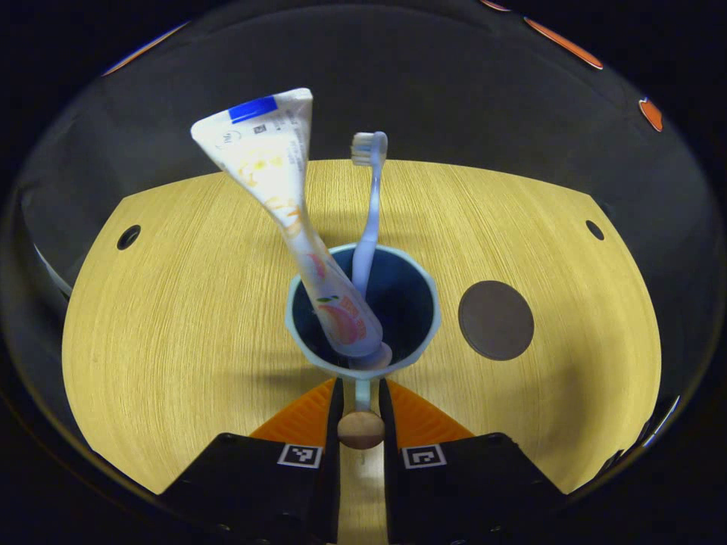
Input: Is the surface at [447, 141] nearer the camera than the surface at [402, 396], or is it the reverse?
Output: The surface at [402, 396].
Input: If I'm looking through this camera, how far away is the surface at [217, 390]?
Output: Around 178 millimetres.
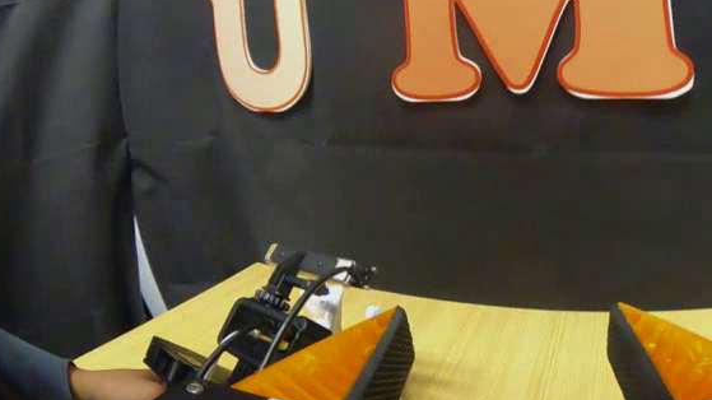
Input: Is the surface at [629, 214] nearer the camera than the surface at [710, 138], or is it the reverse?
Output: The surface at [710, 138].
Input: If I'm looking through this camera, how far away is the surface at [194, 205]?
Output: Around 976 millimetres.
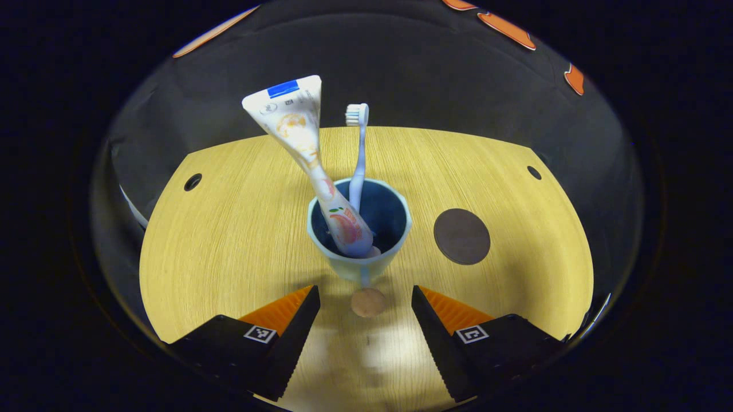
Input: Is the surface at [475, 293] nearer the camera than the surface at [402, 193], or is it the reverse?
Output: The surface at [475, 293].
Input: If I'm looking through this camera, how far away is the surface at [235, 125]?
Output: Around 308 millimetres.
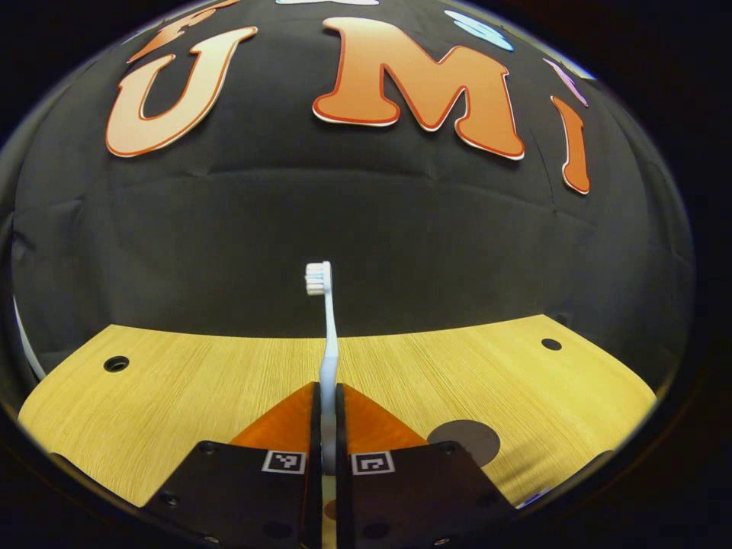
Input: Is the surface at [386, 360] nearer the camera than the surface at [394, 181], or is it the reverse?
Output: The surface at [394, 181].
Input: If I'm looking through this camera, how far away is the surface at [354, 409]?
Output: Around 107 millimetres.
